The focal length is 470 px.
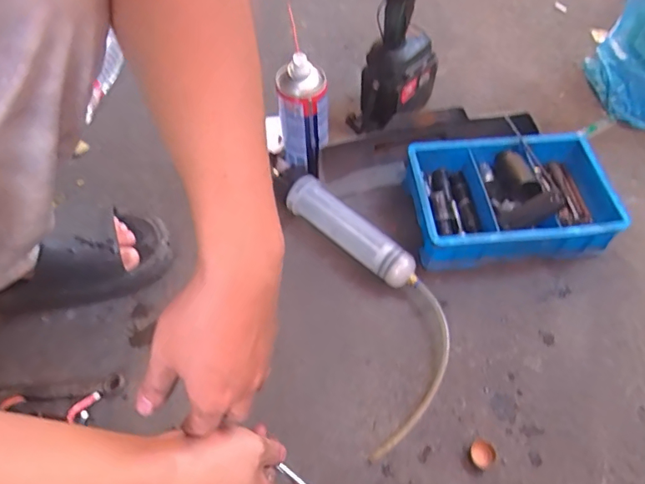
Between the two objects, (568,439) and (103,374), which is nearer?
(568,439)

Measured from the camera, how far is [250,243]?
0.278 m

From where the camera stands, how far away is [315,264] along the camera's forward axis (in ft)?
2.026

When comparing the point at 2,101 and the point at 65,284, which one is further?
the point at 65,284

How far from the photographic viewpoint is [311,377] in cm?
54.3

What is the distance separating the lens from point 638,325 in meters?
0.562

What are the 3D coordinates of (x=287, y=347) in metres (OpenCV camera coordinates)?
(-0.041, 0.125, 0.562)

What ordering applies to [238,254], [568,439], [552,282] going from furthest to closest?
1. [552,282]
2. [568,439]
3. [238,254]

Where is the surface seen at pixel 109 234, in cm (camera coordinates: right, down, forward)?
(-25.7, -1.0, 58.7)

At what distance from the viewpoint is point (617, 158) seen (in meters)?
0.718

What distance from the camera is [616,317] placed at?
22.36 inches

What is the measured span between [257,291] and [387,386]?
0.300m

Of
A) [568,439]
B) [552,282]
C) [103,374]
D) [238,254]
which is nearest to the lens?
[238,254]

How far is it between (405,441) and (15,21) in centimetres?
47.8

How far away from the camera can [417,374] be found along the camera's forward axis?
0.544 meters

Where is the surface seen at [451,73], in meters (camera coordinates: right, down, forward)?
(0.243, -0.315, 0.869)

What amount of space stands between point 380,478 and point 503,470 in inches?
5.14

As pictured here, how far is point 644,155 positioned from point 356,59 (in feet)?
1.710

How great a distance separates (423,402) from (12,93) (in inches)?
17.77

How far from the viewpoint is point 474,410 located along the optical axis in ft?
1.696

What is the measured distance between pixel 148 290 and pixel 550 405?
0.498 meters

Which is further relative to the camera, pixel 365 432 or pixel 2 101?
pixel 365 432

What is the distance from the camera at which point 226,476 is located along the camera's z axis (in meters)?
0.359
